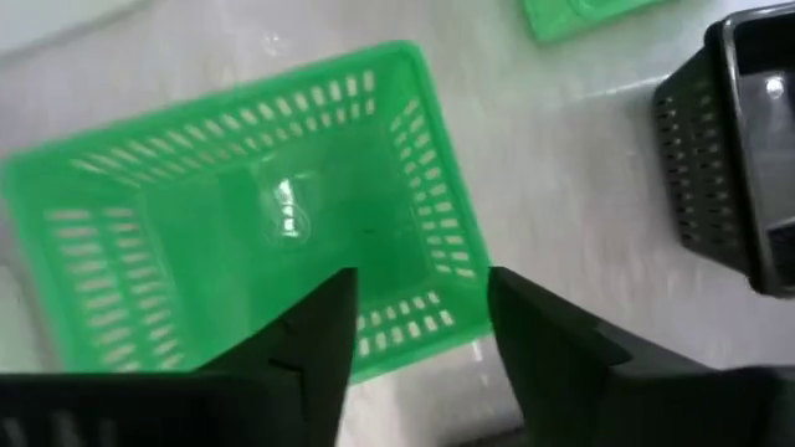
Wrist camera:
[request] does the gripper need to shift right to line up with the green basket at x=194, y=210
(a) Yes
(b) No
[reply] (b) No
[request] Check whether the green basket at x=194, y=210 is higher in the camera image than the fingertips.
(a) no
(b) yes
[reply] (b) yes
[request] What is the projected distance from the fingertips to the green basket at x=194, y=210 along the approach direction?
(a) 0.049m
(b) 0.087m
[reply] (b) 0.087m
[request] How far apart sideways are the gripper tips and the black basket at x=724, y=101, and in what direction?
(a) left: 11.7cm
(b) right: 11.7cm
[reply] (b) right: 11.7cm
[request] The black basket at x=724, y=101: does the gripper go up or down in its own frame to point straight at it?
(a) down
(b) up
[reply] (b) up
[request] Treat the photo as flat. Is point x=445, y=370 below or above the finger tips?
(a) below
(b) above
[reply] (a) below
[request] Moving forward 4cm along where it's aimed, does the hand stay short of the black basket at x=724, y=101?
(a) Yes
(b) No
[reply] (a) Yes
